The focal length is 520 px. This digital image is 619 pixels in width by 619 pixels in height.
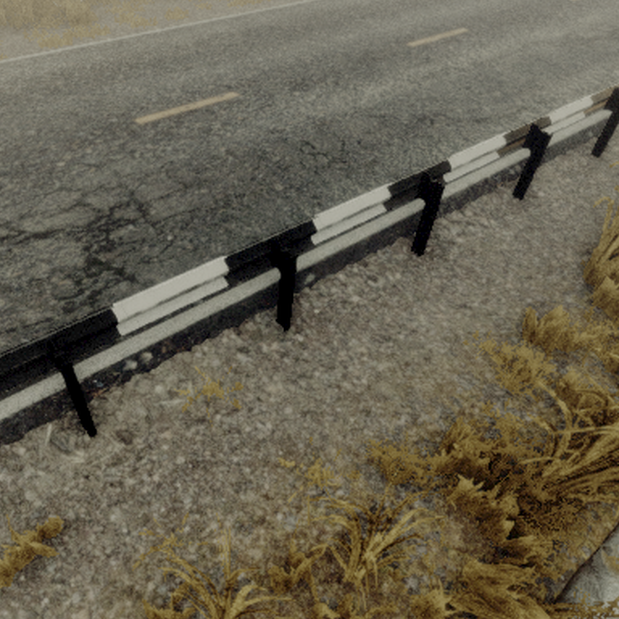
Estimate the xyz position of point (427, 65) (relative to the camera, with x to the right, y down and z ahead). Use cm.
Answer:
(204, -428, 985)

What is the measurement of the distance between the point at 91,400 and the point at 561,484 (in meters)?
3.70

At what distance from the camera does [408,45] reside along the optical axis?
414 inches

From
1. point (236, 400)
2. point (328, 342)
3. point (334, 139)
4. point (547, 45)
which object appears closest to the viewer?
point (236, 400)

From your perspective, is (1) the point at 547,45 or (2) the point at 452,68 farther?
(1) the point at 547,45

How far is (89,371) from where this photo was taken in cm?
423

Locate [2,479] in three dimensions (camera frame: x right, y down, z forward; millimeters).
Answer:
(-2297, 1273, 3552)

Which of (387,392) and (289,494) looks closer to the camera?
(289,494)

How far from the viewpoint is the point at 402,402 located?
456 centimetres

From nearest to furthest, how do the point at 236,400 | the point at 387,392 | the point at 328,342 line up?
the point at 236,400 < the point at 387,392 < the point at 328,342

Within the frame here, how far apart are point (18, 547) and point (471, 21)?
1278 cm

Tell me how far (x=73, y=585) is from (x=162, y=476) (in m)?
0.94

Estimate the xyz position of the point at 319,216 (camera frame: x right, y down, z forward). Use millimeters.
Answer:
(72, -840, 4936)

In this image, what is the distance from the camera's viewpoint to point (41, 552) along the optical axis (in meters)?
3.16

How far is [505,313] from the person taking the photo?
18.2ft

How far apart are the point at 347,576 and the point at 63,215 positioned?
472 cm

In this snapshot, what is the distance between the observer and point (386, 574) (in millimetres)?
3449

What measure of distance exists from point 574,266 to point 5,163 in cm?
691

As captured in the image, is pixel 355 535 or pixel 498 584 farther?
pixel 498 584

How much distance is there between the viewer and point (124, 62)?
9065 mm

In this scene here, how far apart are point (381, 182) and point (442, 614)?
512cm

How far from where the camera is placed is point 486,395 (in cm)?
472

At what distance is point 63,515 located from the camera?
11.3 feet
